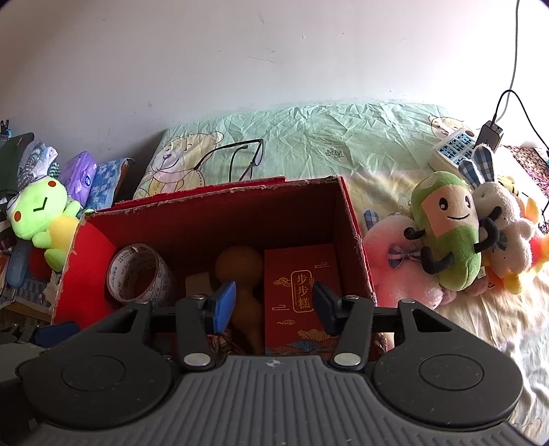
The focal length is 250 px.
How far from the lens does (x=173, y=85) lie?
48.3 centimetres

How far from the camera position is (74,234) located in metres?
0.219

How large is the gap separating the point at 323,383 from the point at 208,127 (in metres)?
0.564

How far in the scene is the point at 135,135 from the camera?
0.574m

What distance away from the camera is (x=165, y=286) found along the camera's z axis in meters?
0.273

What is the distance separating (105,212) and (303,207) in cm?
21.1

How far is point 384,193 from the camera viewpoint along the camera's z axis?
0.364 meters

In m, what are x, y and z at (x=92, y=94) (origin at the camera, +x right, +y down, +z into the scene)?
(-0.453, -0.318, 0.454)

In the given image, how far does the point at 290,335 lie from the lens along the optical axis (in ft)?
0.735

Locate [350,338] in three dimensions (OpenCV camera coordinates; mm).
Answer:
(22, 33, 66)

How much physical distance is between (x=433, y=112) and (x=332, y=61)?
0.274m

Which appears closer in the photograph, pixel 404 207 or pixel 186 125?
pixel 404 207

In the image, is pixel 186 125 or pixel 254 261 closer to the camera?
pixel 254 261

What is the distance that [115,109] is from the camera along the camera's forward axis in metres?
0.503

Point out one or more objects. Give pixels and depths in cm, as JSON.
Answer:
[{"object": "power strip", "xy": [456, 146], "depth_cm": 37.4}, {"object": "small red gift box", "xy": [302, 284], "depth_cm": 25.5}, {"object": "green bear-print sheet", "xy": [326, 137], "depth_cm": 46.2}, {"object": "tape", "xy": [140, 274], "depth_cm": 32.6}]

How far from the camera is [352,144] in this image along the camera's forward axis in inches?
17.34

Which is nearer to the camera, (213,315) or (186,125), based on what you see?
(213,315)

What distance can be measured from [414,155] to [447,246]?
269 mm
